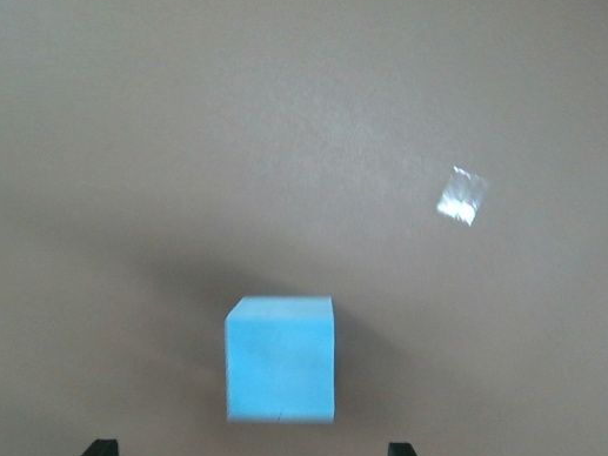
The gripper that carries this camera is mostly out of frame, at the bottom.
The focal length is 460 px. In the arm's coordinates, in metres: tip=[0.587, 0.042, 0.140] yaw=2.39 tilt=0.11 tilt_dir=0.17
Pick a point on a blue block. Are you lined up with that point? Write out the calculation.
Blue block: at (278, 337)
Where the gripper would land: (276, 357)
Offset right in the image ≈ 0.000 m
Offset up in the image ≈ 0.011 m
Image right, in the arm's axes = (cos(yaw), sin(yaw)) = (cos(2.39), sin(2.39)) = (-0.731, 0.683)
Image up, in the arm's axes = (-sin(yaw), cos(yaw)) = (-0.683, -0.731)
Move = offset right * image right + offset up * image up = 0.000 * (-0.731, 0.683) + 0.011 * (-0.683, -0.731) = (-0.008, -0.008) m
Target = tip + move = (0.587, 0.042) + (-0.008, -0.008) = (0.579, 0.034) m
Distance to move = sqrt((-0.008)^2 + (-0.008)^2) = 0.011 m
Lined up (within 0.02 m)? 0.011 < 0.02, so yes
